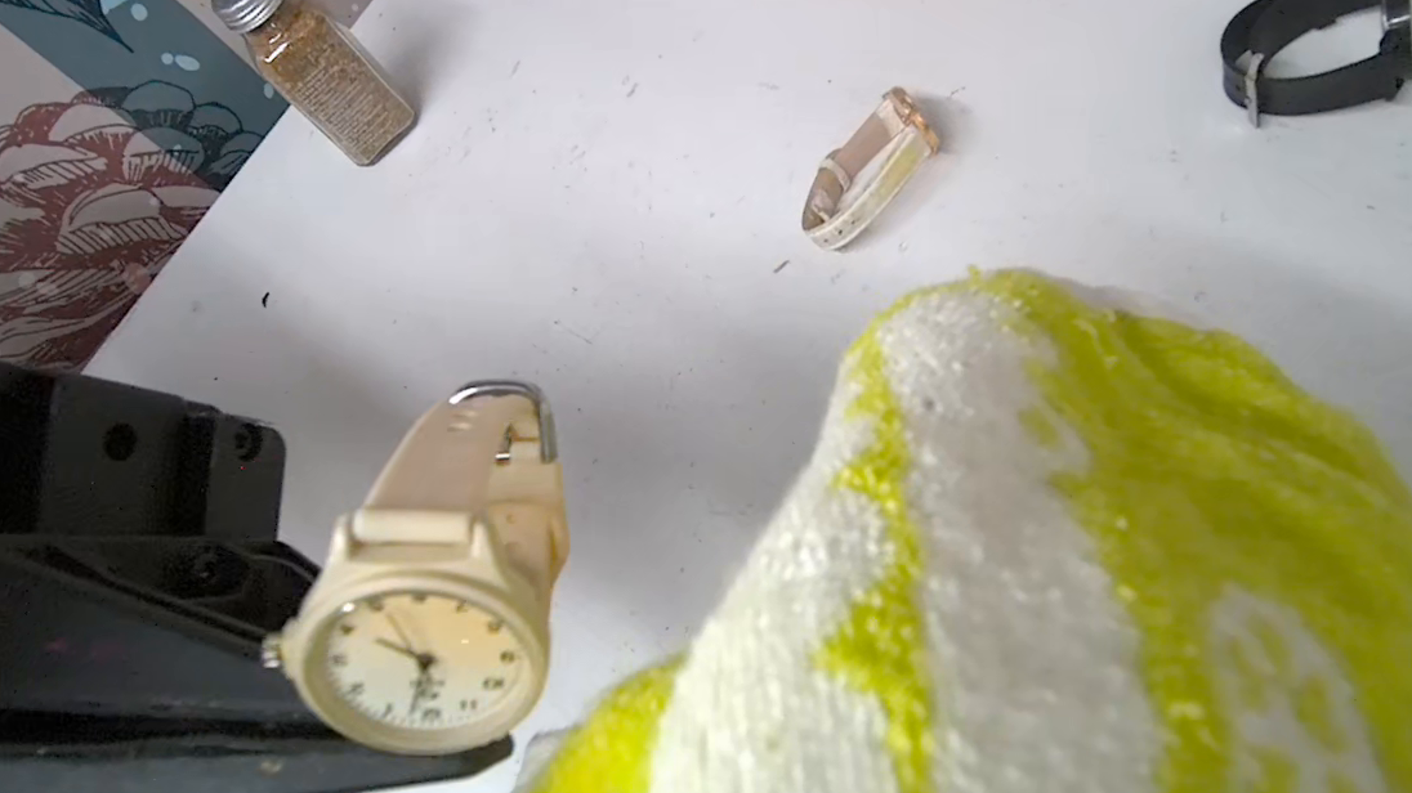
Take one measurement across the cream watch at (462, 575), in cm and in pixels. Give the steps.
Physical span ≈ 2.9 cm
Opposite edges: (349, 512), (551, 624)
Apparent span = √((551 - 349)² + (624 - 512)²) = 231 px
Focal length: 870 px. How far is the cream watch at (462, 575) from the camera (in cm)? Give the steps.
Distance = focal length × physical span / apparent span = 870 × 2.9 / 231 = 10.9 cm
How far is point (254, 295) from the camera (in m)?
0.556
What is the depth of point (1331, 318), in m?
0.302
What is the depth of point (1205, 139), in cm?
34.7
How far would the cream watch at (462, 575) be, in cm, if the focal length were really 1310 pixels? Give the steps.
Distance = focal length × physical span / apparent span = 1310 × 2.9 / 231 = 16.4 cm
